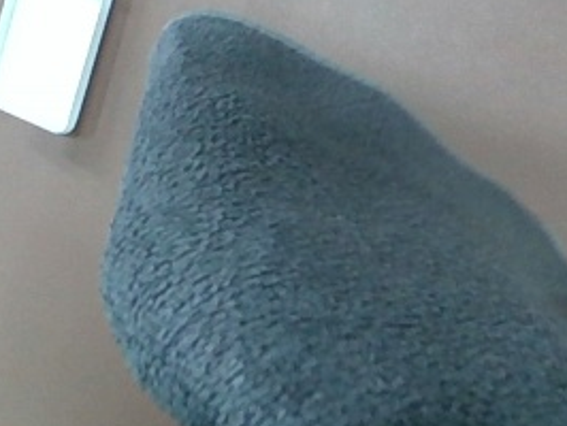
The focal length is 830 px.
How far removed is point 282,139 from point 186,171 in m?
0.02

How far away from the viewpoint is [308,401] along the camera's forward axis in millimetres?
118

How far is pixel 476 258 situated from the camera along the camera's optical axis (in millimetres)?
151

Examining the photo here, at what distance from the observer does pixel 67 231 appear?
0.62 metres

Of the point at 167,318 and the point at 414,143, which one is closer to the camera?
the point at 167,318

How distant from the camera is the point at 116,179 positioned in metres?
0.60

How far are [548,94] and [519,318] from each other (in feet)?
1.06

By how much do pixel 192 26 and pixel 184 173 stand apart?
0.142 ft

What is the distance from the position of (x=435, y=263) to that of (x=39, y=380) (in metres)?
0.54

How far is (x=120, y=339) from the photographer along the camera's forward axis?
138 mm

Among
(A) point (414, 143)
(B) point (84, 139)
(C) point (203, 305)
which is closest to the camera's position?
(C) point (203, 305)

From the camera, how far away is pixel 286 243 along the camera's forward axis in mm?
134

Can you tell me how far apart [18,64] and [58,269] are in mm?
161

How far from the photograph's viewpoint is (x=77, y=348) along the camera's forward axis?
0.62 metres

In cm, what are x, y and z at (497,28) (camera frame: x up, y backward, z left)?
(10.4, -45.2, -12.1)

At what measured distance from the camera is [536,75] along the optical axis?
44.1cm

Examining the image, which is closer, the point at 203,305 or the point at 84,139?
the point at 203,305

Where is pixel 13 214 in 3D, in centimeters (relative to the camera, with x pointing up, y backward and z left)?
(0.0, -65.3, 20.7)

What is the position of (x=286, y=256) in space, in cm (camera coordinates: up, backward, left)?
(-0.7, -13.2, -0.1)

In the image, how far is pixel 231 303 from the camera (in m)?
0.13

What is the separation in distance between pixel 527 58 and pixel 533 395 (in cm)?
34.1

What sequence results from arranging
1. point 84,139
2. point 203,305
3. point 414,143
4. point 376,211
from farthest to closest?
point 84,139 > point 414,143 > point 376,211 > point 203,305

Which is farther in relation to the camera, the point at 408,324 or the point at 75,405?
the point at 75,405
